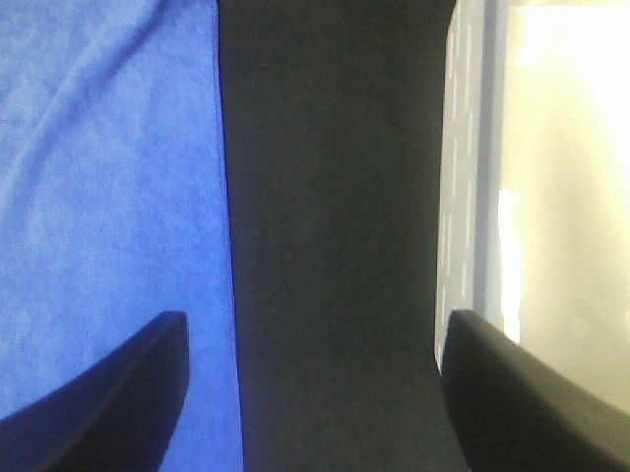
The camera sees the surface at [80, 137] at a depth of 0.42 metres.
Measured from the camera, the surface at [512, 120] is 0.39 metres away.
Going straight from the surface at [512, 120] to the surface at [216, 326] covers 0.29 metres.
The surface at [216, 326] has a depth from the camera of 0.40 metres.
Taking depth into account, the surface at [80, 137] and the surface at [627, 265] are 0.45 metres apart.
